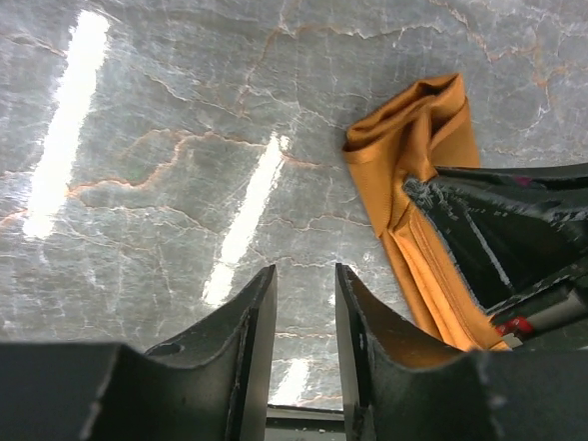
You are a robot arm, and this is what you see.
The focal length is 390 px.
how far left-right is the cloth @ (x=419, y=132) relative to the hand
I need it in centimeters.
6.1 cm right, roughly.

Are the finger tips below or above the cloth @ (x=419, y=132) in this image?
In the image, the finger tips are below the cloth @ (x=419, y=132).

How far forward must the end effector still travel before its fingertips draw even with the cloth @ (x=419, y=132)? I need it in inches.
3.5 in in the pointing direction.

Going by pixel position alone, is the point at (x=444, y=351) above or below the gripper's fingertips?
The point at (x=444, y=351) appears below the gripper's fingertips in the image.

